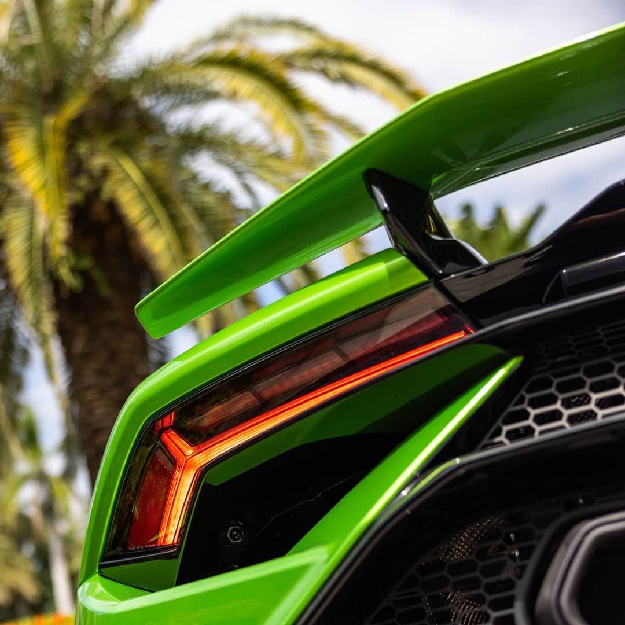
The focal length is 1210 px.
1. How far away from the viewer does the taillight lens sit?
Around 4.7 feet.
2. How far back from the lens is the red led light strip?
Around 4.7 feet.
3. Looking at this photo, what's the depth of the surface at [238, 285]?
Around 5.2 feet.
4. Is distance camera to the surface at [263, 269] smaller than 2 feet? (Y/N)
N.
